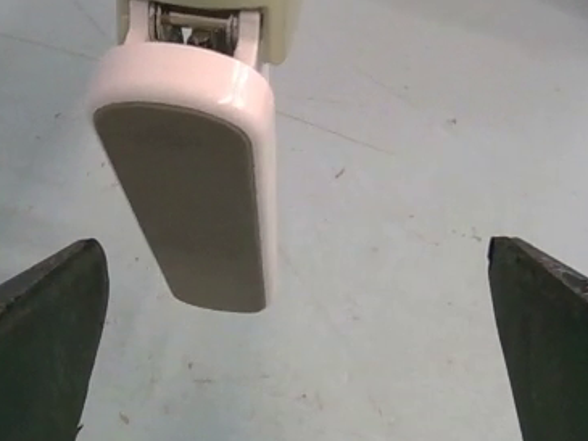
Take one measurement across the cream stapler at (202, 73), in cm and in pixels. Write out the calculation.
Real span: about 2.5 cm
Edge pixels: (101, 62), (267, 81)
Span in pixels = sqrt((267 - 101)^2 + (81 - 62)^2) = 167 px
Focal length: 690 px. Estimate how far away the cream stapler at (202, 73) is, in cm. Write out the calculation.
Distance from the camera = focal length * real span / span in pixels = 690 * 2.5 / 167 = 10.3 cm
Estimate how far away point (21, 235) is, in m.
0.23
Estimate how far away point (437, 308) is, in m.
0.25
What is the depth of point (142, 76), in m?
0.10
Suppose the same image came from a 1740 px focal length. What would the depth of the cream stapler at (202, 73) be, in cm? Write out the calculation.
Distance from the camera = focal length * real span / span in pixels = 1740 * 2.5 / 167 = 26.0 cm
